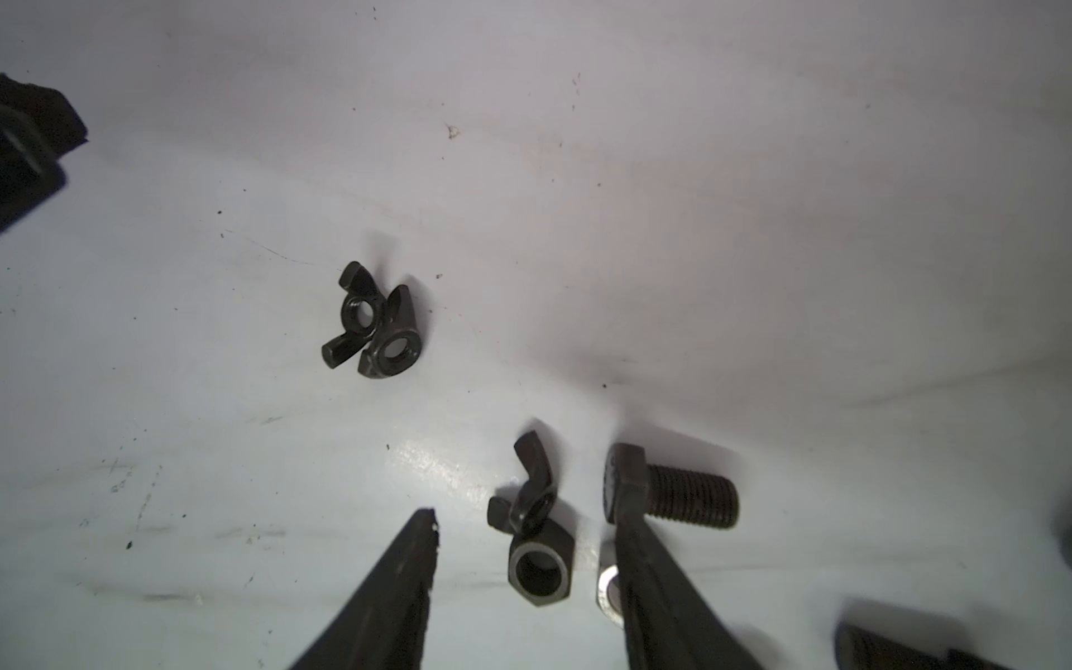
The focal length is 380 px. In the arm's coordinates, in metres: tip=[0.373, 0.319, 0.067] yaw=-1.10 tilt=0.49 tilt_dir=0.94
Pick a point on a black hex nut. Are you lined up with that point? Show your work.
Black hex nut: pixel (541, 571)
Going straight down, the gripper lands at: (556, 465)
Gap right in the image ~ -0.006 m
Gap up in the image ~ -0.040 m
Image right, in the arm's axes = (cos(yaw), sin(yaw)) = (cos(-1.10), sin(-1.10)) = (0.454, -0.891)
Image up, in the arm's axes = (-sin(yaw), cos(yaw)) = (0.891, 0.454)
Move = gap right * image right + gap up * image up = -0.006 * (0.454, -0.891) + (-0.040) * (0.891, 0.454) = (-0.038, -0.013) m
Target = tip + move = (0.373, 0.319) + (-0.038, -0.013) = (0.335, 0.306) m
Distance to move = sqrt((-0.038)**2 + (-0.013)**2) = 0.040 m
Lined up (within 0.02 m)? 0.040 >= 0.02, so no
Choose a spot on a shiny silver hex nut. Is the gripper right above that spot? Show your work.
Shiny silver hex nut: pixel (607, 584)
Going straight down, the gripper lands at: (556, 465)
Gap right in the image ~ 0.019 m
Gap up in the image ~ -0.038 m
Image right, in the arm's axes = (cos(yaw), sin(yaw)) = (cos(-1.10), sin(-1.10)) = (0.454, -0.891)
Image up, in the arm's axes = (-sin(yaw), cos(yaw)) = (0.891, 0.454)
Move = gap right * image right + gap up * image up = 0.019 * (0.454, -0.891) + (-0.038) * (0.891, 0.454) = (-0.025, -0.034) m
Target = tip + move = (0.373, 0.319) + (-0.025, -0.034) = (0.348, 0.285) m
Distance to move = sqrt((-0.025)**2 + (-0.034)**2) = 0.042 m
Lined up (within 0.02 m)? 0.042 >= 0.02, so no
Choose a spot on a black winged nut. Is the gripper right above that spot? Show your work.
Black winged nut: pixel (534, 476)
Going straight down, the gripper lands at: (556, 465)
Gap right in the image ~ -0.007 m
Gap up in the image ~ -0.003 m
Image right, in the arm's axes = (cos(yaw), sin(yaw)) = (cos(-1.10), sin(-1.10)) = (0.454, -0.891)
Image up, in the arm's axes = (-sin(yaw), cos(yaw)) = (0.891, 0.454)
Move = gap right * image right + gap up * image up = -0.007 * (0.454, -0.891) + (-0.003) * (0.891, 0.454) = (-0.006, 0.005) m
Target = tip + move = (0.373, 0.319) + (-0.006, 0.005) = (0.367, 0.324) m
Distance to move = sqrt((-0.006)**2 + 0.005**2) = 0.008 m
Lined up (within 0.02 m)? 0.008 < 0.02, so yes
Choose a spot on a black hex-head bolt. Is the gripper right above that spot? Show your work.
Black hex-head bolt: pixel (673, 492)
Going straight down, the gripper lands at: (556, 465)
Gap right in the image ~ 0.039 m
Gap up in the image ~ -0.001 m
Image right, in the arm's axes = (cos(yaw), sin(yaw)) = (cos(-1.10), sin(-1.10)) = (0.454, -0.891)
Image up, in the arm's axes = (-sin(yaw), cos(yaw)) = (0.891, 0.454)
Move = gap right * image right + gap up * image up = 0.039 * (0.454, -0.891) + (-0.001) * (0.891, 0.454) = (0.017, -0.035) m
Target = tip + move = (0.373, 0.319) + (0.017, -0.035) = (0.390, 0.284) m
Distance to move = sqrt(0.017**2 + (-0.035)**2) = 0.039 m
Lined up (within 0.02 m)? 0.039 >= 0.02, so no
